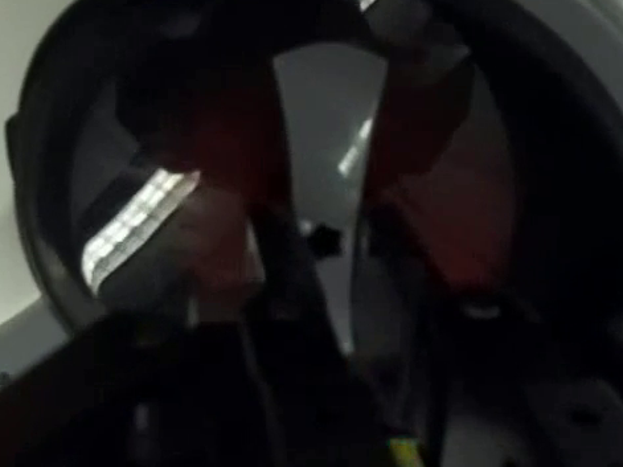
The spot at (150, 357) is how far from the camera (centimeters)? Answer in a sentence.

The estimated depth of the spot at (150, 357) from the camera is 12 centimeters.

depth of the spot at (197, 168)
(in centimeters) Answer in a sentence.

The depth of the spot at (197, 168) is 18 centimeters.

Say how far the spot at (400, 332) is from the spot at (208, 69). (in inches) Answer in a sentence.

The distance from the spot at (400, 332) to the spot at (208, 69) is 2 inches.

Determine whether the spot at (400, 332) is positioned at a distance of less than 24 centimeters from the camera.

Yes

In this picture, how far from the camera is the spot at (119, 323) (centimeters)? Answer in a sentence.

Relative to the camera, the spot at (119, 323) sits at a depth of 12 centimeters.

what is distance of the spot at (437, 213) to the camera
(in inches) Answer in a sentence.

The spot at (437, 213) appears at a camera distance of 7 inches.

